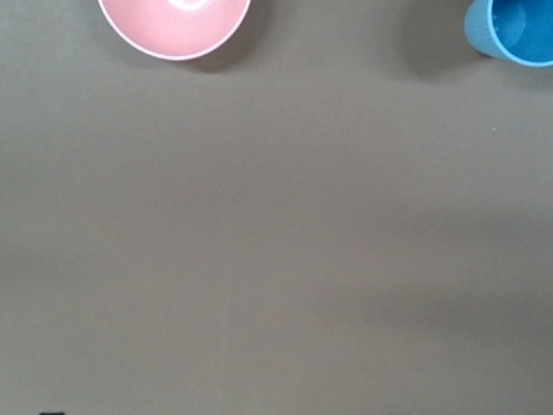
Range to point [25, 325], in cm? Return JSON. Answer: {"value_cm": 59.2}
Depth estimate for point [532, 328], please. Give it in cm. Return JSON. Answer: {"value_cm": 56.6}
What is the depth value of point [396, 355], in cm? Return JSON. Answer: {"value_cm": 58.0}
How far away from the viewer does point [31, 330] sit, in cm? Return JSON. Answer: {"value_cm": 59.3}
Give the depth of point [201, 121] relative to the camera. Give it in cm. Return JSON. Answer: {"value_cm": 53.5}
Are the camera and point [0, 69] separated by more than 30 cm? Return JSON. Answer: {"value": true}
